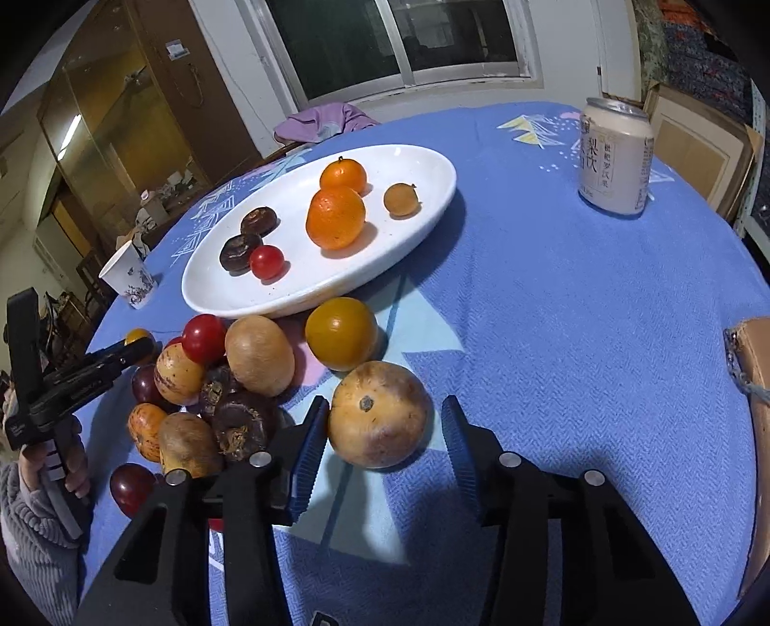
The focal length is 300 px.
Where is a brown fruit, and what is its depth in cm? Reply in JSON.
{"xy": [380, 405], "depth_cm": 10.7}
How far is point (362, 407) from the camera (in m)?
0.11
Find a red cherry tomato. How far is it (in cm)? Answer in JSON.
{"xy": [204, 331], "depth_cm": 14.4}
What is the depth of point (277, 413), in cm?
13.3
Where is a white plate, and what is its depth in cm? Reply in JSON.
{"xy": [389, 168], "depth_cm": 27.8}
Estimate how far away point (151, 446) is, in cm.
12.9
